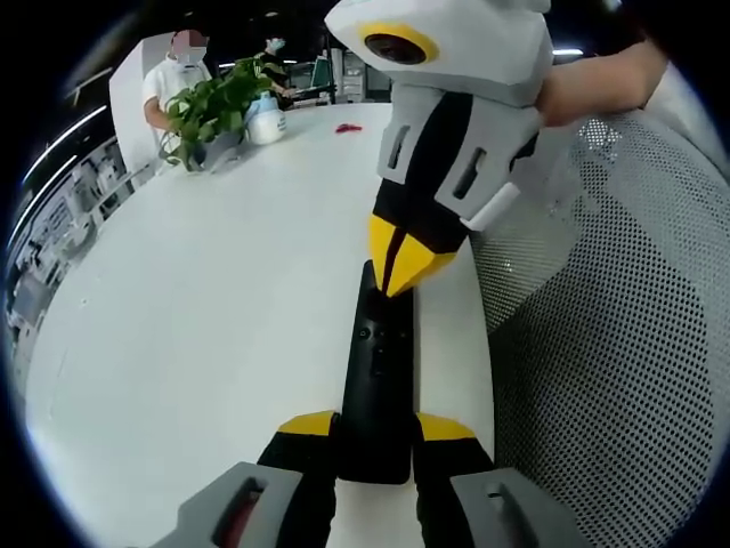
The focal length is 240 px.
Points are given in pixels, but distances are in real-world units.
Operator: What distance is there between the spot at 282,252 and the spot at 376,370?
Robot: 14.9 cm.
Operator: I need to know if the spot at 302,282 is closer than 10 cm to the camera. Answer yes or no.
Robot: No.
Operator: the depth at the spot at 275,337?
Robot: 16.2 cm.
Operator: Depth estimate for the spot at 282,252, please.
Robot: 22.0 cm.
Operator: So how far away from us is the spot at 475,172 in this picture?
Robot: 10.1 cm.
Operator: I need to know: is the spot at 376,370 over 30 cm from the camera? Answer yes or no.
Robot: No.
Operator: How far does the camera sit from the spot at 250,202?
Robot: 29.4 cm.
